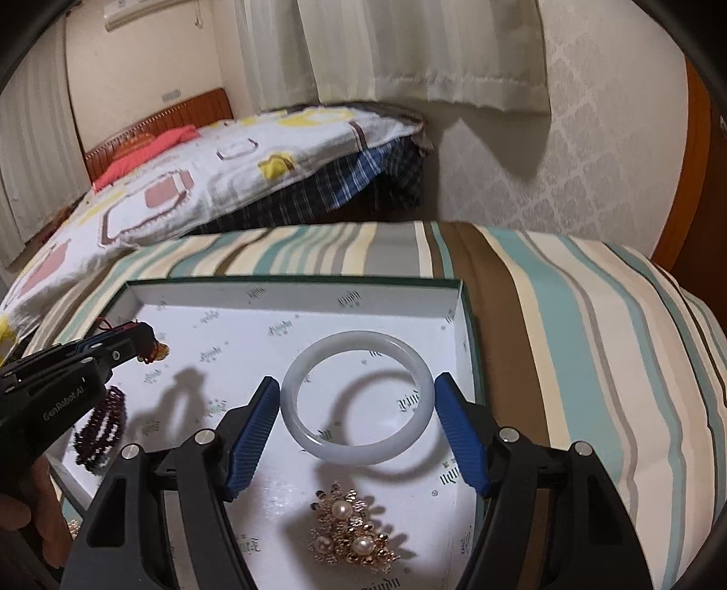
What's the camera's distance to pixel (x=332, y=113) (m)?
0.733
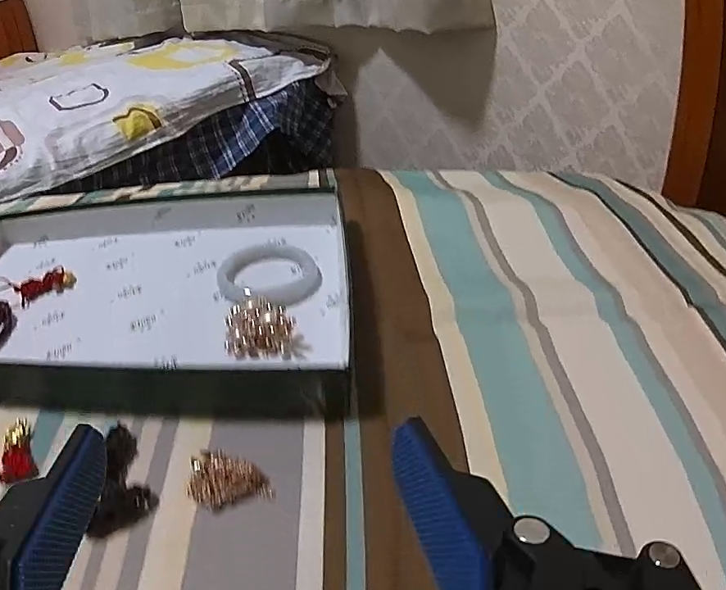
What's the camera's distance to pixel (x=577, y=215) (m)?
0.430
